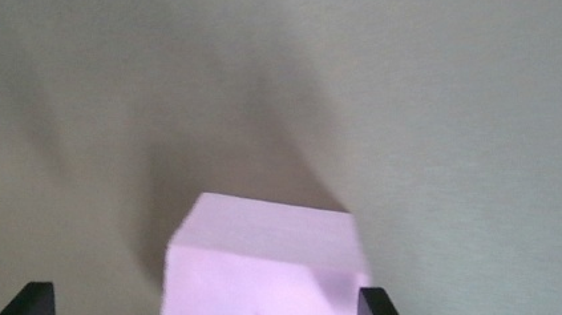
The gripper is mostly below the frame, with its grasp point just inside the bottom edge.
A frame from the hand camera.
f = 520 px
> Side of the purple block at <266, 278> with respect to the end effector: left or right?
Right
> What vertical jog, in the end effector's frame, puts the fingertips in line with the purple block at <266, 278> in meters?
Up by 0.012 m
